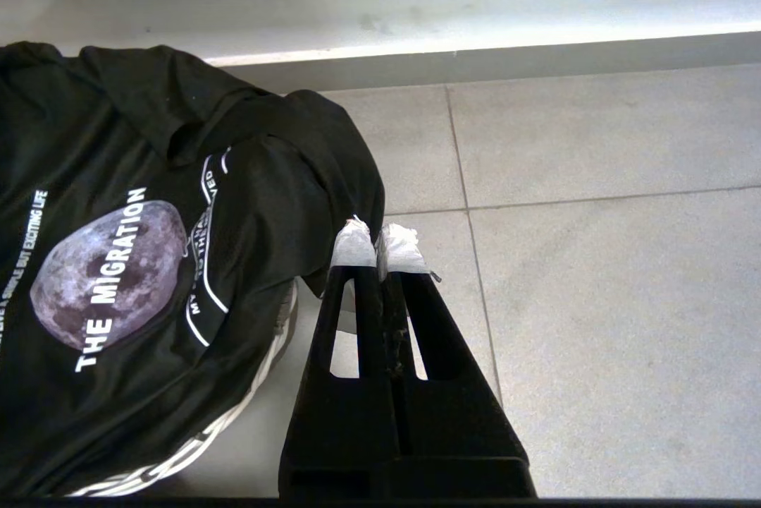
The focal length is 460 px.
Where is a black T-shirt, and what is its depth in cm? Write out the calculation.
Pixel: (95, 233)
Endpoints: (133, 50), (133, 467)
Span in the image = 467 - 50 = 417 px
Actual span ≈ 31.2 cm
Depth = focal length * actual span / span in the image = 460 * 31.2 / 417 = 34.4 cm
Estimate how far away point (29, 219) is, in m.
0.37
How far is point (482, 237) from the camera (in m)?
0.68
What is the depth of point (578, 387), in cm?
61.2
